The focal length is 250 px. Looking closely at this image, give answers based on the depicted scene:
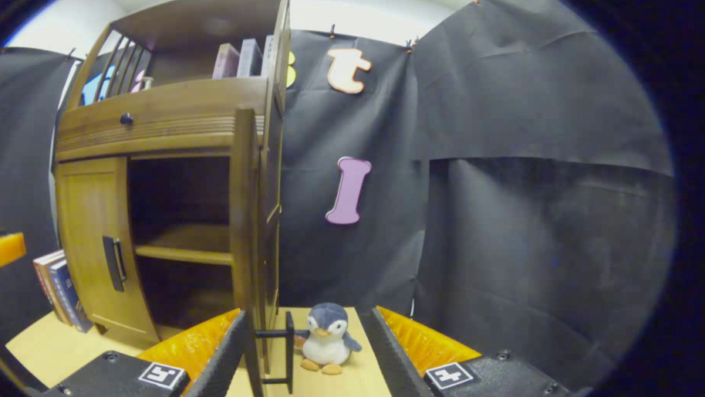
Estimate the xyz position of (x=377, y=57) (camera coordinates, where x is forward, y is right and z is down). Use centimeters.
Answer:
(100.7, 15.8, -77.3)

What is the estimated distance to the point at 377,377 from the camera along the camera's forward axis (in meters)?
0.479

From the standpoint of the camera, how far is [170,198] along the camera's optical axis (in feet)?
2.097

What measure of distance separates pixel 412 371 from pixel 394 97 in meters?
1.147

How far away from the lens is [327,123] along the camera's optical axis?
951 mm

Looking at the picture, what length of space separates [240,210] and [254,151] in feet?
0.136

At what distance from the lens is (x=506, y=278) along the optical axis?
1.715 feet

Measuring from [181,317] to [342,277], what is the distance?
2.203 feet

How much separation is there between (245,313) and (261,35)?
92.1 centimetres

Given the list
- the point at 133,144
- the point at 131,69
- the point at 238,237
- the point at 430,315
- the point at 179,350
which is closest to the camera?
the point at 179,350

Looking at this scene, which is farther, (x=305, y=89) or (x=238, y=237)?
(x=305, y=89)

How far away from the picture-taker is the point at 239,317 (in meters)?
0.119

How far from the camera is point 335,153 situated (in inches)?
37.92

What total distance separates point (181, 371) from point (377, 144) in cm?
103.1

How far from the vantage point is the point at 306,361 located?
1.656 feet

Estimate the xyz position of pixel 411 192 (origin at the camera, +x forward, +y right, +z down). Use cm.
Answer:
(105.3, 26.0, -3.1)

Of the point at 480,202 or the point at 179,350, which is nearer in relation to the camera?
the point at 179,350

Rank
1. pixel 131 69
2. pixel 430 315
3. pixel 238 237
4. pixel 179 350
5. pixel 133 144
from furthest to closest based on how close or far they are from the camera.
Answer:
pixel 430 315, pixel 131 69, pixel 133 144, pixel 238 237, pixel 179 350

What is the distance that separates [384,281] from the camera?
104.1 centimetres

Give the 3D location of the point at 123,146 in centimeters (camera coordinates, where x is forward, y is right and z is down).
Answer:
(30.6, -42.9, -13.1)

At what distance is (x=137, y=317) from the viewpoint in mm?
349

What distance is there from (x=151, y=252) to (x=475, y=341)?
2.881ft
